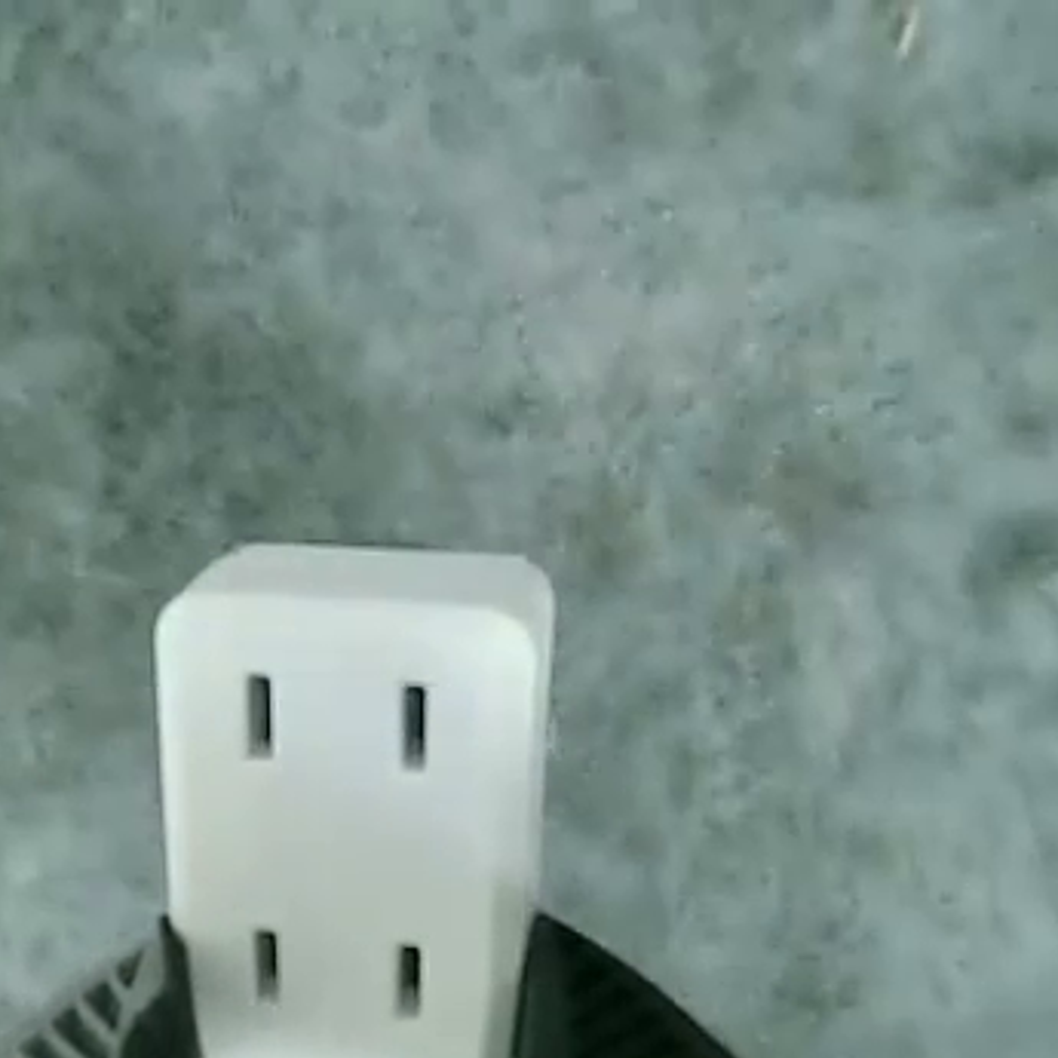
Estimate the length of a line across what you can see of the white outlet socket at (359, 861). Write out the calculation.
Actual span ≈ 3.1 cm
Edge pixels: (165, 852), (539, 870)
Span in pixels = √((539 - 165)² + (870 - 852)²) = 374 px
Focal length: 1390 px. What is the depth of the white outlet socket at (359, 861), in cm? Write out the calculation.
Depth = focal length × actual span / span in pixels = 1390 × 3.1 / 374 = 11.5 cm
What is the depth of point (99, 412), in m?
0.130
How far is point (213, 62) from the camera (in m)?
0.119
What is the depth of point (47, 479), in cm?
13.2
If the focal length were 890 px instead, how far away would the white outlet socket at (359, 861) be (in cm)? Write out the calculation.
Depth = focal length × actual span / span in pixels = 890 × 3.1 / 374 = 7.4 cm
